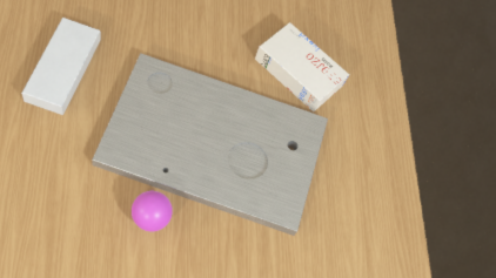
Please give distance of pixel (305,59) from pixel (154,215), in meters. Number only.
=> 0.26
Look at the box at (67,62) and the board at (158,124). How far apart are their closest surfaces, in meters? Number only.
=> 0.05
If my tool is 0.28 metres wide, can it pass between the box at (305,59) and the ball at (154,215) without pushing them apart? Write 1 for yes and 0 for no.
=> 0
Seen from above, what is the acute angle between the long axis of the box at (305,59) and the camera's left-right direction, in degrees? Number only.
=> 43
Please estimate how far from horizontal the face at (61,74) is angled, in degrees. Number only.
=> 0
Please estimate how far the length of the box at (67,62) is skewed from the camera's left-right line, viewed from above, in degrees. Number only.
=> 74
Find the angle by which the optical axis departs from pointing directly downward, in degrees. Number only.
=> 29
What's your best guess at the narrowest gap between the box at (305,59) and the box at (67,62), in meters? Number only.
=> 0.18
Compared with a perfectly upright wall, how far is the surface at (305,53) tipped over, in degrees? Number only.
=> 90
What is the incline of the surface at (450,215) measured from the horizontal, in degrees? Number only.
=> 90
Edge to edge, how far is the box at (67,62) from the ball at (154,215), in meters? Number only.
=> 0.13
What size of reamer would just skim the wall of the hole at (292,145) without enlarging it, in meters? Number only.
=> 0.01
